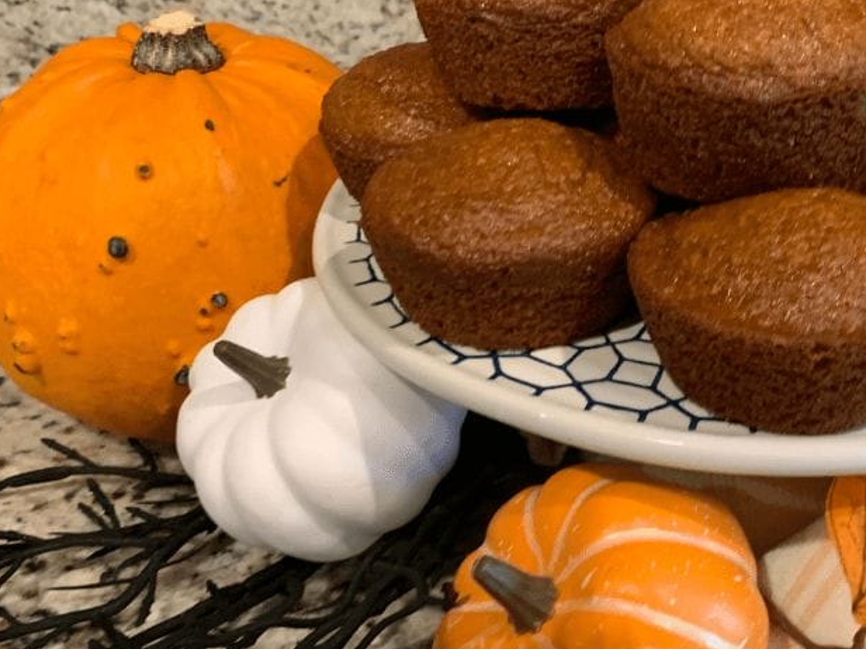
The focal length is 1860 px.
Looking at the picture, what's the actual width of the large orange pumpkin at pixel 139,212?
approximately 4.6 in
check: width of the white decorative pumpkin at pixel 309,433 < 1.2 in? Reply YES or NO.
NO
Distance between the white cake stand at pixel 671,429 and the large orange pumpkin at pixel 139,212 please
approximately 6.9 in
Estimate the real-world distance between the white decorative pumpkin at pixel 309,433 and the muffin at pixel 797,306.
approximately 5.2 in
